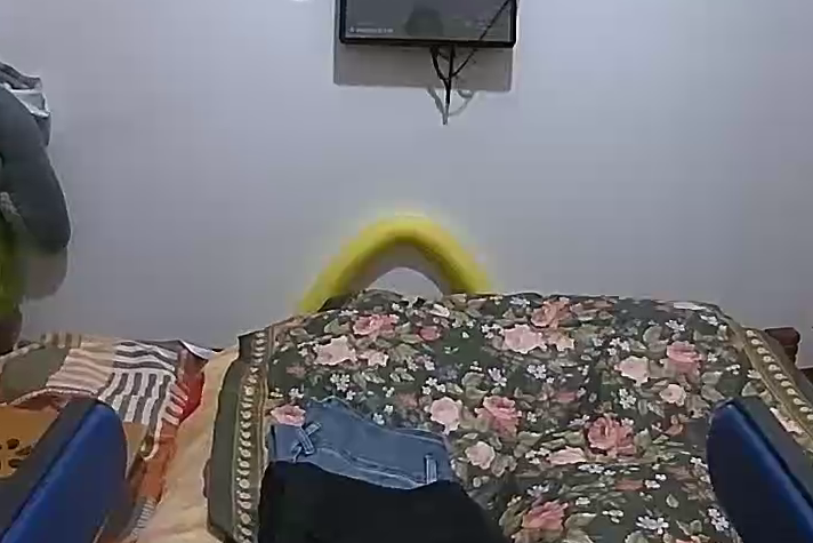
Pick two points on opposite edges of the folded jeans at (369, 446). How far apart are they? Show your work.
True size: about 19.8 cm
Opposite edges: (278, 423), (454, 468)
Size in the image = sqrt((454 - 278)^2 + (468 - 423)^2) = 182 px
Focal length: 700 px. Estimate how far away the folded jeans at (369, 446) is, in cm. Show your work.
Distance = focal length * true size / size in the image = 700 * 19.8 / 182 = 76.2 cm
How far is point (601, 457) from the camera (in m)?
0.708
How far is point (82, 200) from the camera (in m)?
1.608
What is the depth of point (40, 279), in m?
1.641
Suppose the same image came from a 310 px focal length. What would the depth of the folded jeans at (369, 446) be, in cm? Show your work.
Distance = focal length * true size / size in the image = 310 * 19.8 / 182 = 33.7 cm
